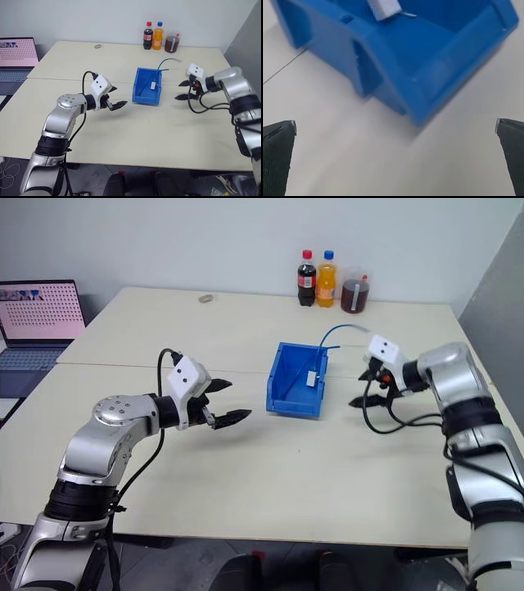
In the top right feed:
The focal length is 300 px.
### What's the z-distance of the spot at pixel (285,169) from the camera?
Approx. 9.1 cm.

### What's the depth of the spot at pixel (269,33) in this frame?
Approx. 30.4 cm.

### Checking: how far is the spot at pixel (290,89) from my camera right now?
Approx. 25.4 cm.

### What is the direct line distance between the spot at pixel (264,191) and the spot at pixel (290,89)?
Approx. 19.4 cm.

